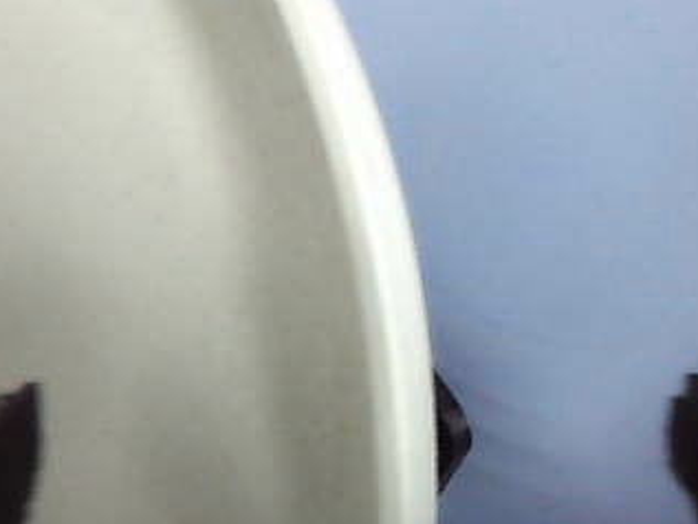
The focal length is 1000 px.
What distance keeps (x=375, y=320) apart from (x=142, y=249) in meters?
0.061

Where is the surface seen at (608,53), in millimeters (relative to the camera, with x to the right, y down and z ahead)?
(52, -41, 196)

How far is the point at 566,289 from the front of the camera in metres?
0.205

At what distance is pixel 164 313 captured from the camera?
0.150 m

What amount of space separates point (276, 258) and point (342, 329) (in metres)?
0.025

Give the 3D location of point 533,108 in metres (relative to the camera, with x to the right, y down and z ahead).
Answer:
(0.039, -0.032, 0.208)

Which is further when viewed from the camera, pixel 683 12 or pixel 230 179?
pixel 683 12

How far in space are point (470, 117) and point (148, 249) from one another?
0.306 ft

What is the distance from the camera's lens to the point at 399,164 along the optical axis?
23.2cm

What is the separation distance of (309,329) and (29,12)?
76 millimetres

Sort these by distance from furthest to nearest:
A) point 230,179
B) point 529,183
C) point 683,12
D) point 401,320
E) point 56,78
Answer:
point 529,183, point 683,12, point 56,78, point 230,179, point 401,320

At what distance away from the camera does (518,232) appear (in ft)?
0.698

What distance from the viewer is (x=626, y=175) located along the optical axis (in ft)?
0.639

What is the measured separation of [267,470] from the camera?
0.137m

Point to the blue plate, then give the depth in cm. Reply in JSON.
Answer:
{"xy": [674, 78], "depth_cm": 18.6}

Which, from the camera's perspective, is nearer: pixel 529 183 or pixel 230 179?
pixel 230 179

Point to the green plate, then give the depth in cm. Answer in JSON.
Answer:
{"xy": [12, 234], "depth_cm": 17.1}

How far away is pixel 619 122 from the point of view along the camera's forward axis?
0.640ft

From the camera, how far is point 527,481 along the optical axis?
0.687ft
